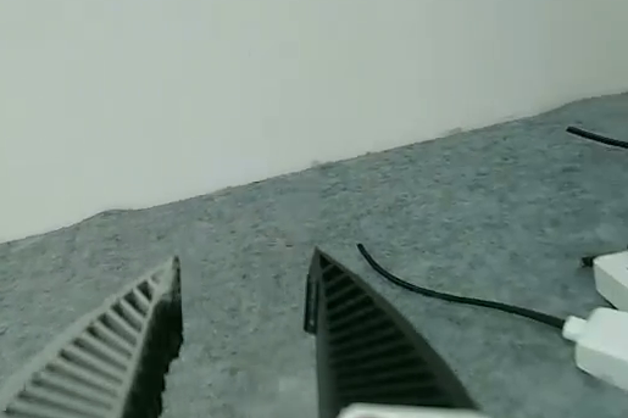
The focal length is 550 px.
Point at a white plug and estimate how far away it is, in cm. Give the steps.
Position in the image: (601, 338)
Opposite edges: (596, 310), (596, 377)
Apparent size = 377 - 310 = 67 px
Actual size ≈ 3.0 cm
Depth = focal length × actual size / apparent size = 550 × 3.0 / 67 = 24.6 cm
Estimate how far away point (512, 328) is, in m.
0.276
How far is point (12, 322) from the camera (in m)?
0.371
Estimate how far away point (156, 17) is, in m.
0.415
